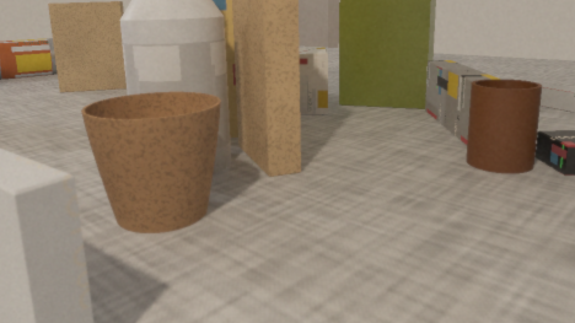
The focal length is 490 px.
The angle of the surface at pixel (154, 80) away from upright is 0°.
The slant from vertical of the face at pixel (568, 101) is 0°.
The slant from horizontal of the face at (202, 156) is 80°.
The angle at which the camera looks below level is 19°.
